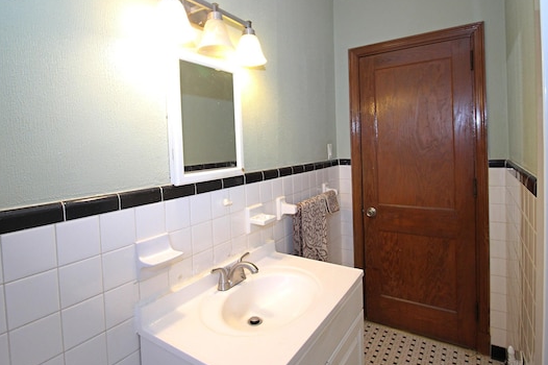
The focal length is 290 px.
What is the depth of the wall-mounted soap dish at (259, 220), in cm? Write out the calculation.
Edges: (245, 228), (276, 215)
Real size ≈ 15.7 cm
Size in the image = √((276 - 245)² + (228 - 215)²) = 34 px
Distance = focal length × real size / size in the image = 290 × 15.7 / 34 = 133.9 cm
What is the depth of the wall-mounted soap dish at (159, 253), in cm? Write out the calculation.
Edges: (138, 277), (183, 252)
Real size ≈ 17.1 cm
Size in the image = √((183 - 138)² + (277 - 252)²) = 51 px
Distance = focal length × real size / size in the image = 290 × 17.1 / 51 = 97.2 cm
